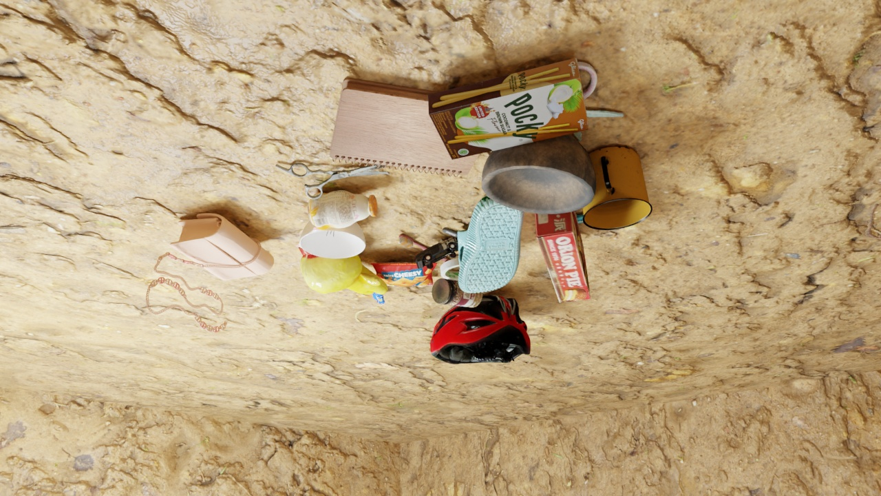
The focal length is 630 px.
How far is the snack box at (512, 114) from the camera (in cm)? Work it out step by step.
Edge pixels: (433, 124), (597, 82)
Actual span: about 21.5 cm
Apparent span = sqrt((597 - 433)^2 + (124 - 82)^2) = 169 px
Distance from the camera = focal length * actual span / apparent span = 630 * 21.5 / 169 = 80.1 cm
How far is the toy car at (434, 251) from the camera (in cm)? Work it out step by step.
Edge pixels: (417, 265), (456, 241)
Actual span: about 8.8 cm
Apparent span = sqrt((456 - 417)^2 + (265 - 241)^2) = 46 px
Distance from the camera = focal length * actual span / apparent span = 630 * 8.8 / 46 = 120.5 cm
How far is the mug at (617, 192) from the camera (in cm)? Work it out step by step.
Edge pixels: (617, 144), (617, 229)
Actual span: about 12.7 cm
Apparent span = 229 - 144 = 85 px
Distance from the camera = focal length * actual span / apparent span = 630 * 12.7 / 85 = 94.1 cm
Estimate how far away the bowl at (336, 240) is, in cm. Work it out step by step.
Edge pixels: (299, 241), (365, 241)
Actual span: about 11.8 cm
Apparent span = 365 - 299 = 66 px
Distance from the camera = focal length * actual span / apparent span = 630 * 11.8 / 66 = 112.6 cm
